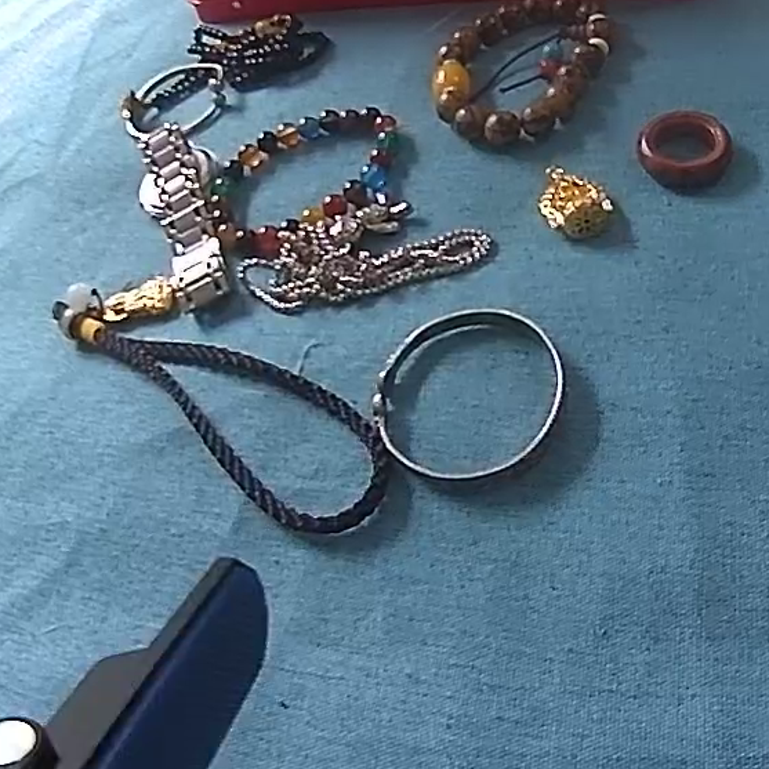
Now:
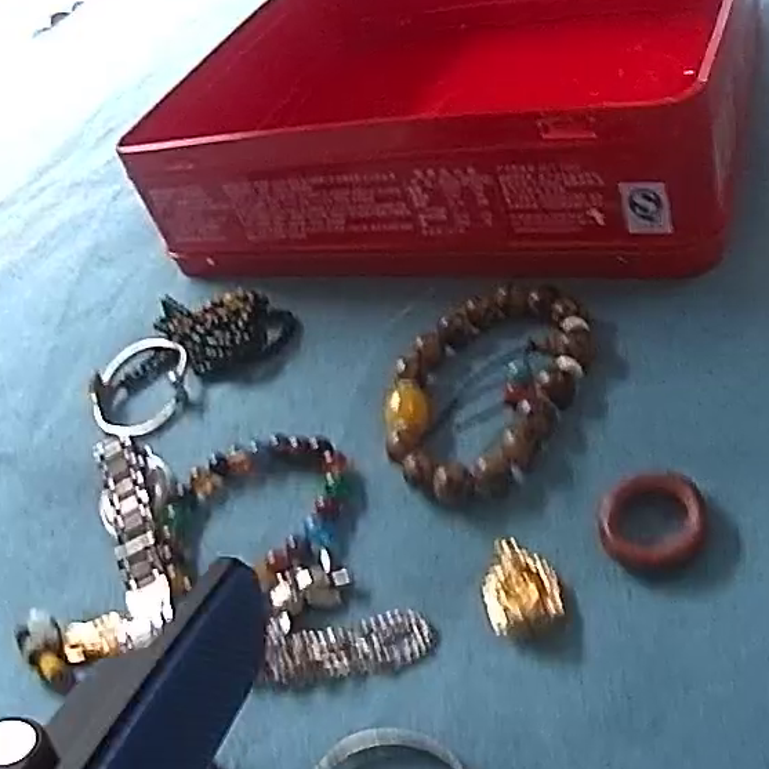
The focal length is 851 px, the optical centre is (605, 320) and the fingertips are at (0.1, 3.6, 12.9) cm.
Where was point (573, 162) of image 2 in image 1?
out of view
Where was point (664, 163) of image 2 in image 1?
out of view
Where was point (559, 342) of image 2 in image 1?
[587, 30]
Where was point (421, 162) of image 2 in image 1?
out of view
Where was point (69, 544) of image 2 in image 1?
[105, 234]
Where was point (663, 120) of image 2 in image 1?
out of view
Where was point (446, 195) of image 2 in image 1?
out of view
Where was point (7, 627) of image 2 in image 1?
[39, 313]
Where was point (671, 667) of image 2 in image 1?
[714, 250]
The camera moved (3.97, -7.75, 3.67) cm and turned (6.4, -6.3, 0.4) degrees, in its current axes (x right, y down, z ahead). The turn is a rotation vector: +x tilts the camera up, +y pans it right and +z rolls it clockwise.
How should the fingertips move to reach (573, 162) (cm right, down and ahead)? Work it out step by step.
In image 1: out of view, so can't triangulate
Depth ≈ 26.6 cm
Right of the camera = (x − centre x) × depth / focal length = (573 − 605) × 26.6 / 851 = -1.0 cm
Down from the camera = (y − centre y) × depth / focal length = (162 − 320) × 26.6 / 851 = -4.9 cm
From the fingertips = (right, down, depth) − fingertips = (-1.0, -4.9, 26.6) − (0.1, 3.6, 12.9) = (-1.1, -8.5, 13.7) cm
Between the fingers? no
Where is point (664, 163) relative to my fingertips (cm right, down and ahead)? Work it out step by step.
In image 1: out of view, so can't triangulate
Depth ≈ 26.0 cm
Right of the camera = (x − centre x) × depth / focal length = (664 − 605) × 26.0 / 851 = 1.8 cm
Down from the camera = (y − centre y) × depth / focal length = (163 − 320) × 26.0 / 851 = -4.8 cm
From the fingertips = (right, down, depth) − fingertips = (1.8, -4.8, 26.0) − (0.1, 3.6, 12.9) = (1.7, -8.4, 13.1) cm
Between the fingers? no
